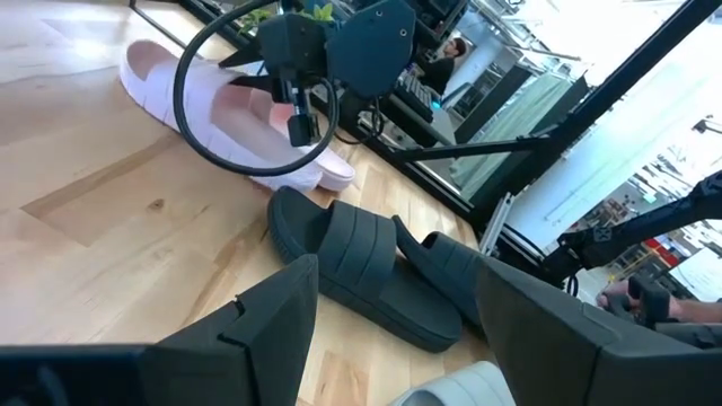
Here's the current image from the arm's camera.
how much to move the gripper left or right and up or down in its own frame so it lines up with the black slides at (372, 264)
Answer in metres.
left 0.003 m, down 0.106 m
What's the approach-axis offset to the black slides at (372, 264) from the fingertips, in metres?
approximately 0.194 m
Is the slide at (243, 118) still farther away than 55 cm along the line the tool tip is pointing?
nope
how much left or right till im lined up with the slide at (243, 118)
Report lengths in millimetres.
left 154 mm
